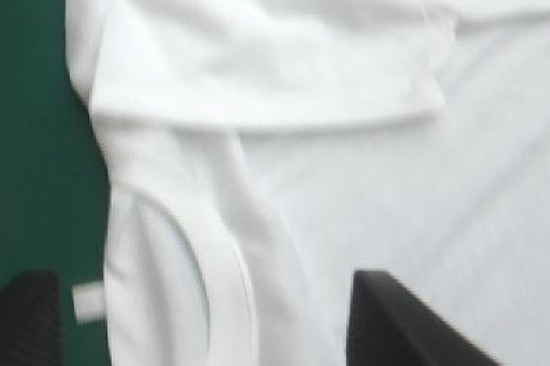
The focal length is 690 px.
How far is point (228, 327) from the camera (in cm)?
32.7
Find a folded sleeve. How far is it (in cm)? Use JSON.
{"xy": [249, 32], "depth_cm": 37.4}
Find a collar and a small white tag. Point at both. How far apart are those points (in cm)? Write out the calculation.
Collar: pixel (214, 355), depth ≈ 32.3 cm
Small white tag: pixel (88, 302), depth ≈ 34.0 cm
Offset in the image plane ≈ 6.5 cm
Depth offset = 34.0 - 32.3 = 1.7 cm
Distance = √(offset in the image plane² + depth offset²) = √(6.5² + 1.7²) = 6.7 cm
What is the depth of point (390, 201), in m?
0.34
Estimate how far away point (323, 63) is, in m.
0.37
